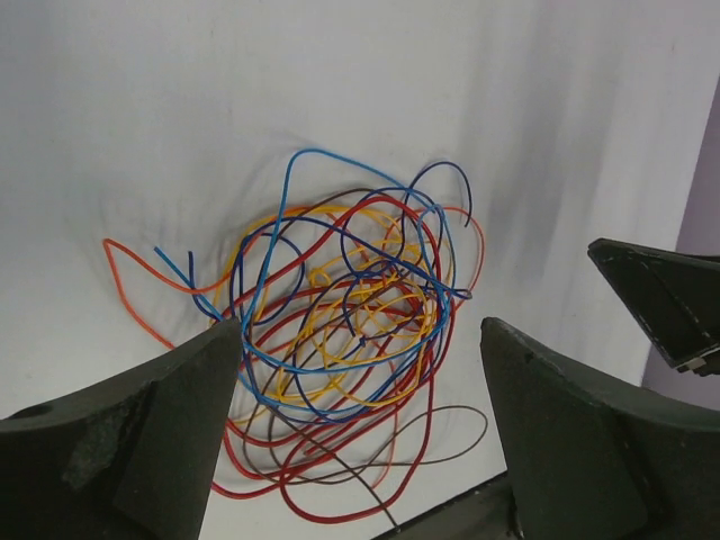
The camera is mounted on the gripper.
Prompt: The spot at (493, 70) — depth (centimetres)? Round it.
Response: About 31 cm

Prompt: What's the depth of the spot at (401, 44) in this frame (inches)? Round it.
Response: About 10 in

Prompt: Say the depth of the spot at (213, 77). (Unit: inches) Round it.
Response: About 8 in

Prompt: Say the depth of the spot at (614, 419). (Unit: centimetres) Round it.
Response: About 7 cm

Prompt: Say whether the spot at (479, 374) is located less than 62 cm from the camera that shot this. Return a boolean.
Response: True

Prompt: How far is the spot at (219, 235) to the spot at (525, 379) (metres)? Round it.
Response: About 0.16 m

